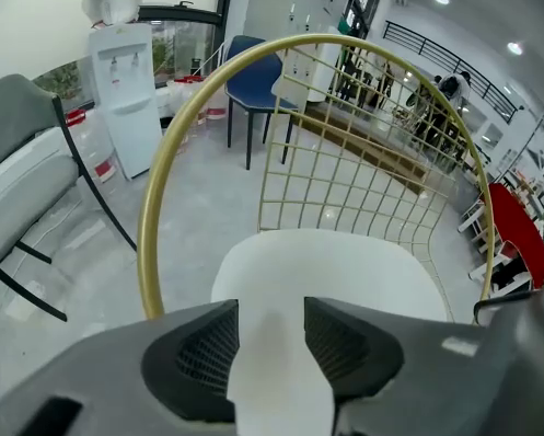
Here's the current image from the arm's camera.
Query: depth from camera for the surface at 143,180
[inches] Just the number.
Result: 33.7
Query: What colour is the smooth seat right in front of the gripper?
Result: The seat is white.
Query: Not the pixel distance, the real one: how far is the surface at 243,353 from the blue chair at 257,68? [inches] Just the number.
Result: 55.1
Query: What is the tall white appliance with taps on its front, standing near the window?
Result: It is a water dispenser.
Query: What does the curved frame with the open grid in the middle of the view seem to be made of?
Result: It seems to be made of metal.
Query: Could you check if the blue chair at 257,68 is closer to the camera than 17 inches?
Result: No
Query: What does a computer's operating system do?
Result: It manages the computer's hardware and lets other programs run on it.
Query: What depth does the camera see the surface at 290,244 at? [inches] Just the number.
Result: 8.9
